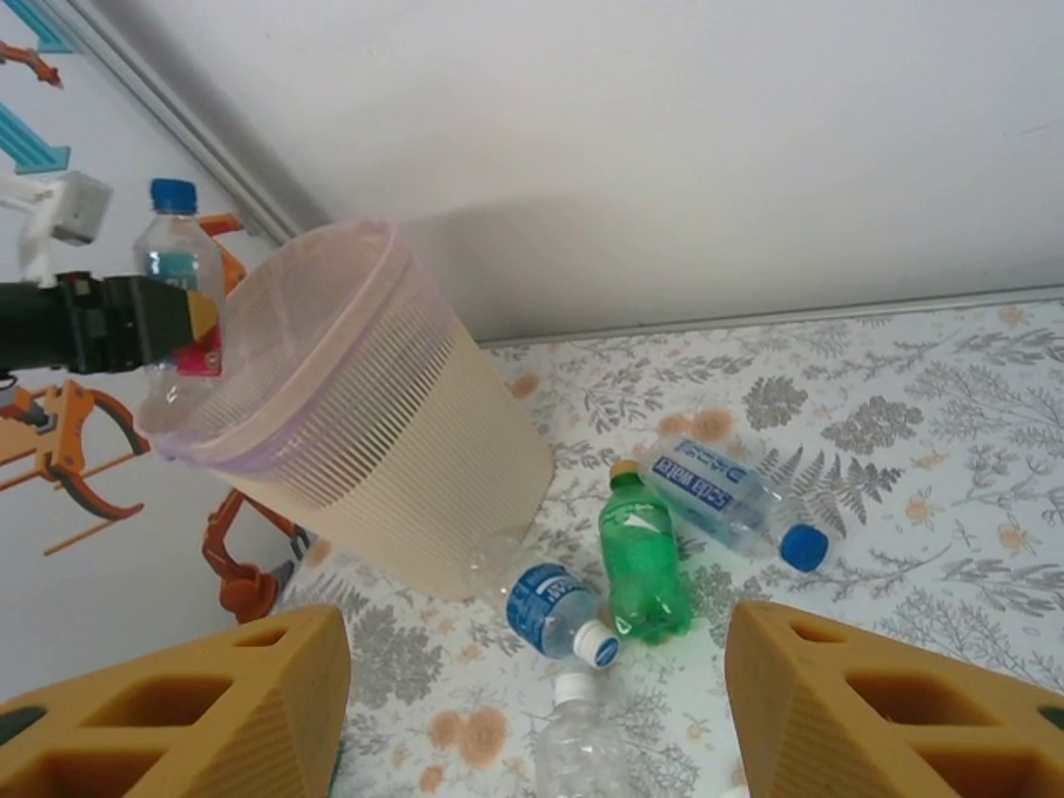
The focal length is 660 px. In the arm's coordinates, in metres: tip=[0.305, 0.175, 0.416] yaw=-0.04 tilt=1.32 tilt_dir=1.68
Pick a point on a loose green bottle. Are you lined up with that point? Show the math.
Loose green bottle: at (640, 557)
Spot straight below the gripper: below the picture
Offset right in the picture ≈ -0.102 m
Offset up in the picture ≈ 0.244 m
Picture right, in the arm's axes = (cos(yaw), sin(yaw)) = (cos(-0.04), sin(-0.04)) = (0.999, -0.040)
Picture up, in the arm's axes = (-sin(yaw), cos(yaw)) = (0.040, 0.999)
Move = offset right · picture right + offset up · picture up = -0.102 · (0.999, -0.040) + 0.244 · (0.040, 0.999) = (-0.092, 0.248) m
Target = tip + move = (0.305, 0.175) + (-0.092, 0.248) = (0.213, 0.423) m
Length of the move = √((-0.092)² + 0.248²) = 0.265 m
Lined up (within 0.02 m)? 0.265 ≥ 0.02, so no
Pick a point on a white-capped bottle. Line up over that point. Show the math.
White-capped bottle: at (549, 607)
Spot straight below the gripper: below the picture
Offset right in the picture ≈ -0.178 m
Offset up in the picture ≈ 0.219 m
Picture right, in the arm's axes = (cos(yaw), sin(yaw)) = (cos(-0.04), sin(-0.04)) = (0.999, -0.040)
Picture up, in the arm's axes = (-sin(yaw), cos(yaw)) = (0.040, 0.999)
Move = offset right · picture right + offset up · picture up = -0.178 · (0.999, -0.040) + 0.219 · (0.040, 0.999) = (-0.169, 0.226) m
Target = tip + move = (0.305, 0.175) + (-0.169, 0.226) = (0.136, 0.401) m
Length of the move = √((-0.169)² + 0.226²) = 0.282 m
Already lined up (within 0.02 m)? 0.282 ≥ 0.02, so no
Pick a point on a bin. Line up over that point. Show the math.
Bin: at (383, 449)
Spot straight below the gripper: below the picture
Offset right in the picture ≈ -0.245 m
Offset up in the picture ≈ 0.303 m
Picture right, in the arm's axes = (cos(yaw), sin(yaw)) = (cos(-0.04), sin(-0.04)) = (0.999, -0.040)
Picture up, in the arm's axes = (-sin(yaw), cos(yaw)) = (0.040, 0.999)
Move = offset right · picture right + offset up · picture up = -0.245 · (0.999, -0.040) + 0.303 · (0.040, 0.999) = (-0.233, 0.312) m
Target = tip + move = (0.305, 0.175) + (-0.233, 0.312) = (0.072, 0.487) m
Length of the move = √((-0.233)² + 0.312²) = 0.389 m
Already lined up (within 0.02 m)? 0.389 ≥ 0.02, so no
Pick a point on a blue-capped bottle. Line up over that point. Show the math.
Blue-capped bottle: at (727, 496)
Spot straight below the gripper: below the picture
Offset right in the picture ≈ -0.025 m
Offset up in the picture ≈ 0.270 m
Picture right, in the arm's axes = (cos(yaw), sin(yaw)) = (cos(-0.04), sin(-0.04)) = (0.999, -0.040)
Picture up, in the arm's axes = (-sin(yaw), cos(yaw)) = (0.040, 0.999)
Move = offset right · picture right + offset up · picture up = -0.025 · (0.999, -0.040) + 0.270 · (0.040, 0.999) = (-0.014, 0.271) m
Target = tip + move = (0.305, 0.175) + (-0.014, 0.271) = (0.291, 0.446) m
Length of the move = √((-0.014)² + 0.271²) = 0.271 m
Already lined up (within 0.02 m)? 0.271 ≥ 0.02, so no
